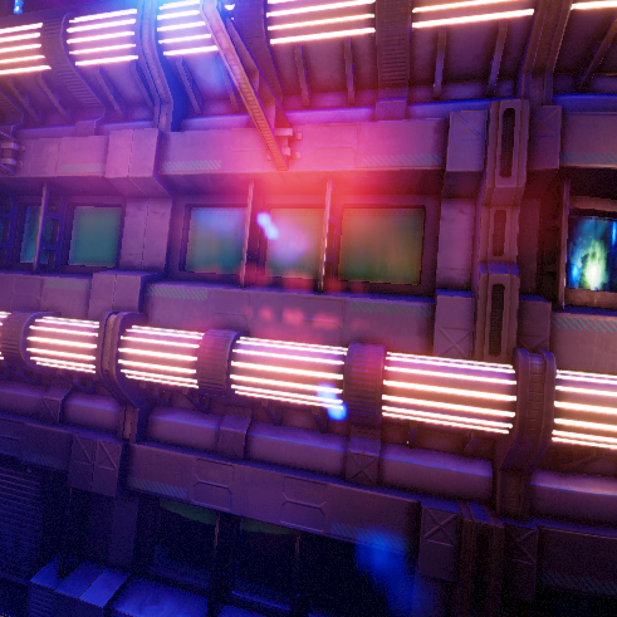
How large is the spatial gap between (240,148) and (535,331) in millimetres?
4494

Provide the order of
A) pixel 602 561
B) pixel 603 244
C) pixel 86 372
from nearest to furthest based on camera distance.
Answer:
pixel 602 561 → pixel 603 244 → pixel 86 372

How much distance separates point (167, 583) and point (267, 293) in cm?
473

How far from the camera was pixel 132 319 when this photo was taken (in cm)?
559

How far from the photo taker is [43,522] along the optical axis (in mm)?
6574

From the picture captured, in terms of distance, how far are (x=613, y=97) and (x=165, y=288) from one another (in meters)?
6.32

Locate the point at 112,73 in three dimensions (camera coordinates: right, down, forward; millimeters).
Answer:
(-3124, -3741, 6224)

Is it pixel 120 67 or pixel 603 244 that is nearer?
pixel 603 244

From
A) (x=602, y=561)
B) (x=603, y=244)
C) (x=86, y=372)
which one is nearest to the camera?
(x=602, y=561)

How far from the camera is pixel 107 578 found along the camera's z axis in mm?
6083

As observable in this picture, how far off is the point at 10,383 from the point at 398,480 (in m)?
6.72

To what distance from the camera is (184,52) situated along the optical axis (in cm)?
568

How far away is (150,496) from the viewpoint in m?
6.32

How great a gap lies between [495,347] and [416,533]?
7.84 feet

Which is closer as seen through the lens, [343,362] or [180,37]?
[343,362]

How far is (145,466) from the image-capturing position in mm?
5777

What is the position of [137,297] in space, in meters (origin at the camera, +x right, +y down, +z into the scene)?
(-2.52, -0.17, 5.84)

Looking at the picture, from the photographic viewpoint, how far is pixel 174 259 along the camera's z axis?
649 cm

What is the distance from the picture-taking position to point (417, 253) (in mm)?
5750

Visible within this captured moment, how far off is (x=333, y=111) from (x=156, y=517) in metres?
6.80

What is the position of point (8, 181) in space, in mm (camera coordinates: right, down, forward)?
(-5346, -2261, 6929)

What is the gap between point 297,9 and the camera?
5.06 meters

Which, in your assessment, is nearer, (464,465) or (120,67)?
(464,465)
